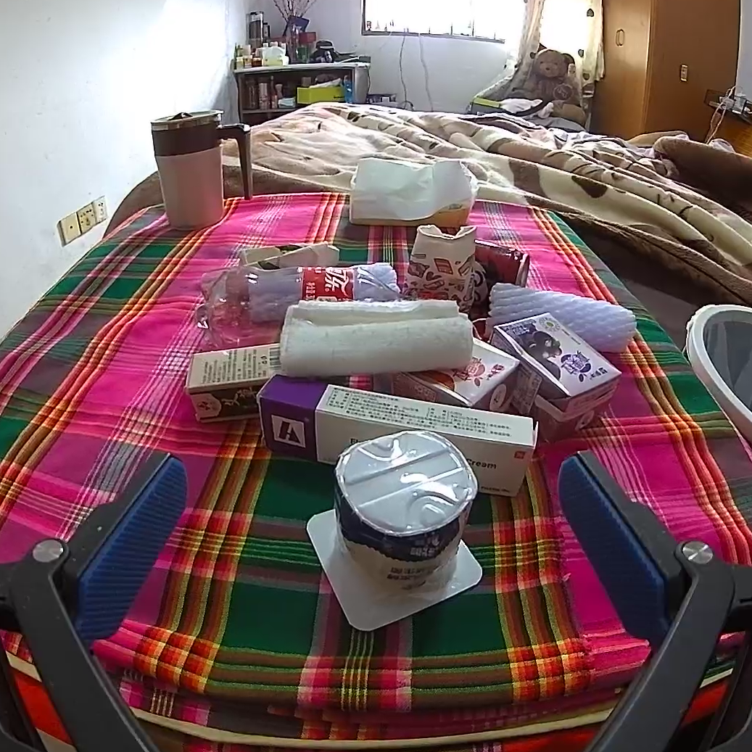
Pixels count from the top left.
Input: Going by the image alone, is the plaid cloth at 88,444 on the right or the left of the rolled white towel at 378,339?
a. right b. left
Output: b. left
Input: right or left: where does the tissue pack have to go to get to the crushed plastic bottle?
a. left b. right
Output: a. left
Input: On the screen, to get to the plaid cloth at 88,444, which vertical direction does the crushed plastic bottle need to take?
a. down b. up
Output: a. down
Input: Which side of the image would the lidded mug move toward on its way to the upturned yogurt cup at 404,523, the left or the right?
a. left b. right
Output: b. right
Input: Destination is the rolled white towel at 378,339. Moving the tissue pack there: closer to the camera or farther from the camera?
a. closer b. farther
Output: a. closer
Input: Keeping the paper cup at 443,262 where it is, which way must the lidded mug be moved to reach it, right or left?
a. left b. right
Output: b. right
